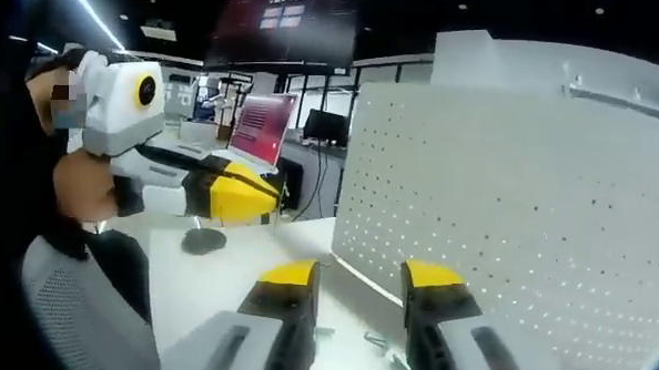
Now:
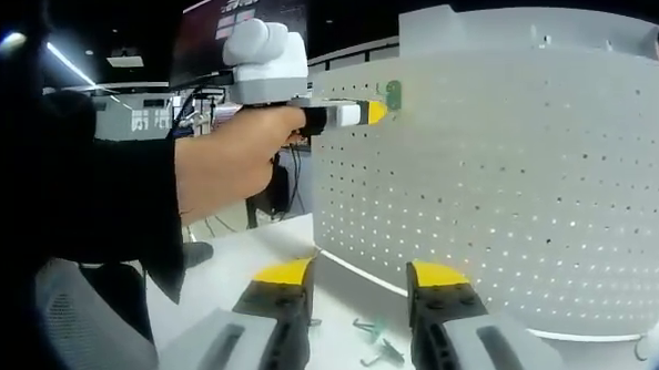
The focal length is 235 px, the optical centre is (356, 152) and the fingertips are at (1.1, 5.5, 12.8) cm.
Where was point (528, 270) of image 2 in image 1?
[526, 301]
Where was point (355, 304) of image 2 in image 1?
[368, 317]
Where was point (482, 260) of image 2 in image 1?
[483, 286]
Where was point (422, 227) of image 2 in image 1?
[433, 247]
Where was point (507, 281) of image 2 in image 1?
[504, 308]
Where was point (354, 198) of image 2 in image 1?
[372, 209]
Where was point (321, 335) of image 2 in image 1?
[332, 344]
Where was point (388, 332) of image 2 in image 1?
[398, 349]
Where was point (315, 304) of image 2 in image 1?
[322, 307]
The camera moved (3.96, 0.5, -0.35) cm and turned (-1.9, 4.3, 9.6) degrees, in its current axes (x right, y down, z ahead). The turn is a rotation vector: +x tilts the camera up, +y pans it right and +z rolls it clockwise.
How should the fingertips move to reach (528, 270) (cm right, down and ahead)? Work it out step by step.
Match in image 1: (526, 301)
Lens distortion: too large to triangulate
Depth by eye ≈ 20.3 cm
Right of the camera ≈ 21.1 cm
Down from the camera ≈ 14.6 cm
From the fingertips = (right, down, depth) − fingertips = (21.1, 14.6, 20.3) − (1.1, 5.5, 12.8) = (20.0, 9.1, 7.5) cm
Between the fingers? no
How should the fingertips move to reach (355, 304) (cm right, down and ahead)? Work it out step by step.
Match in image 1: (368, 317)
Lens distortion: too large to triangulate
Depth by eye ≈ 31.3 cm
Right of the camera ≈ -0.2 cm
Down from the camera ≈ 23.8 cm
From the fingertips = (right, down, depth) − fingertips = (-0.2, 23.8, 31.3) − (1.1, 5.5, 12.8) = (-1.3, 18.3, 18.5) cm
Between the fingers? no
